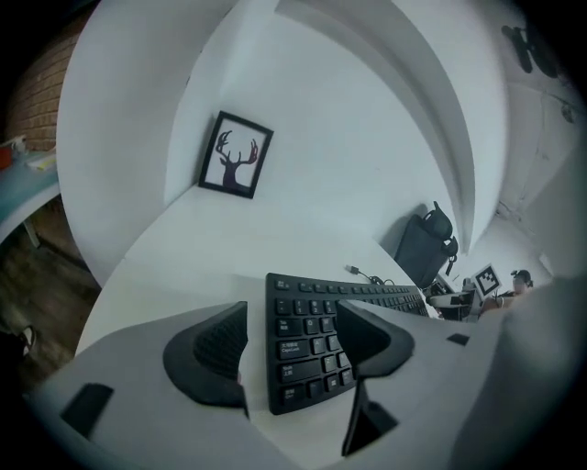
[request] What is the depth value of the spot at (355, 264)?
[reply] Somewhere near 35.6 cm.
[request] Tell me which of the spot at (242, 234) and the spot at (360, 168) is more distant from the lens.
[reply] Farther: the spot at (360, 168)
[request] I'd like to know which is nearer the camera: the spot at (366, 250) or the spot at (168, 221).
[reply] Looks like the spot at (168, 221).
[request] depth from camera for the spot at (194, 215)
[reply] Maybe 22.3 cm.
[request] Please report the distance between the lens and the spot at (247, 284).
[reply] It's roughly 17.0 cm from the lens.
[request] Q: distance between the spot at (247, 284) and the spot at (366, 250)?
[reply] Roughly 47.4 cm.
